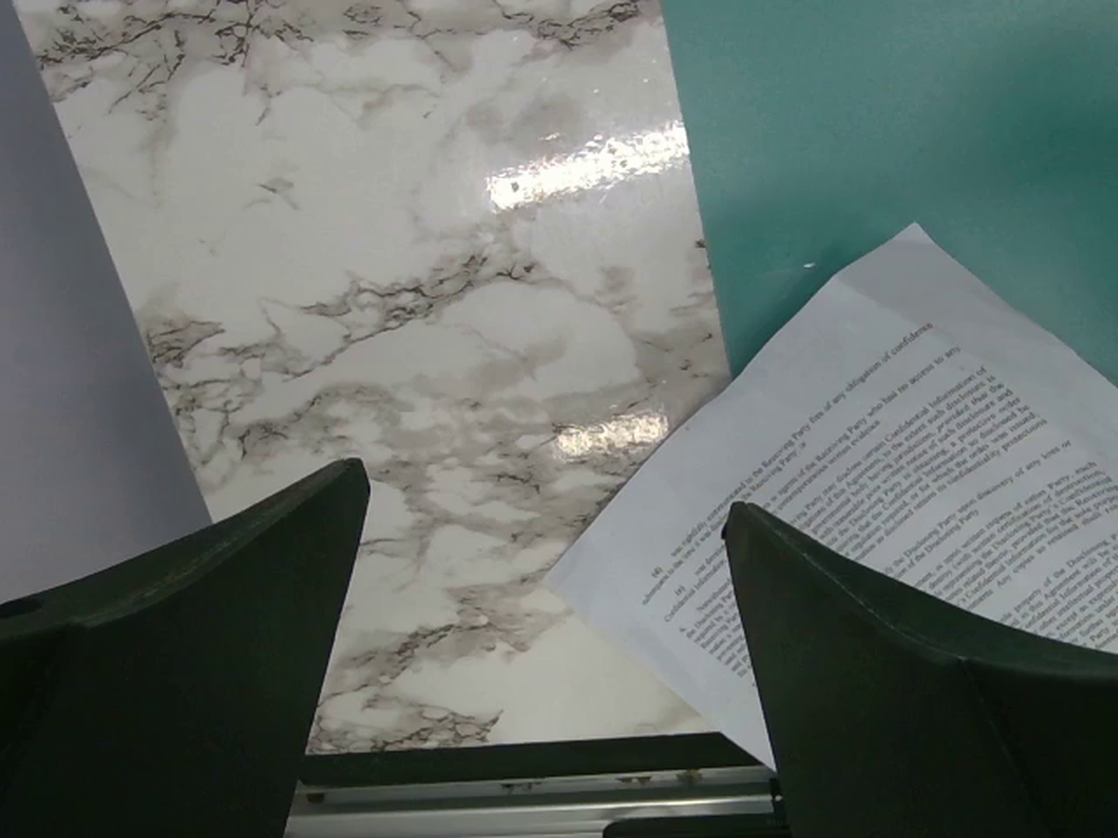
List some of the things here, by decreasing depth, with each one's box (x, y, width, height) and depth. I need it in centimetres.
gray flat panel: [0, 0, 210, 601], 31.5 cm
white printed paper: [547, 225, 571, 541], 26.1 cm
green mat: [666, 0, 452, 381], 23.6 cm

